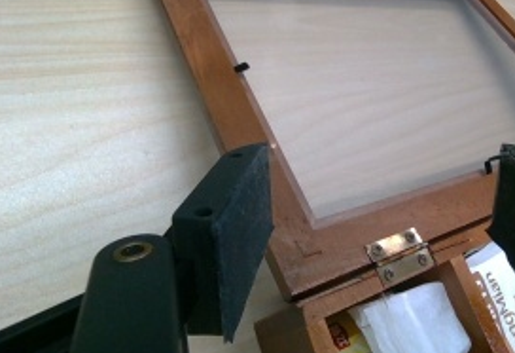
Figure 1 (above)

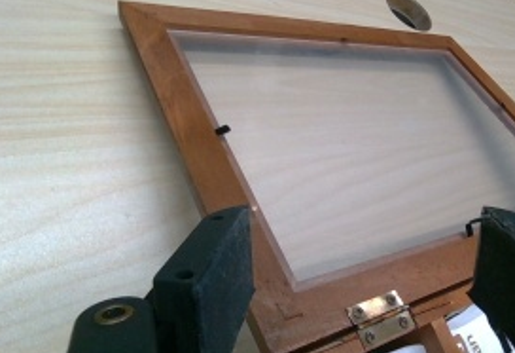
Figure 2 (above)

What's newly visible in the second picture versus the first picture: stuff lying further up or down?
Up
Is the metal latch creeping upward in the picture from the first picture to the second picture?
No
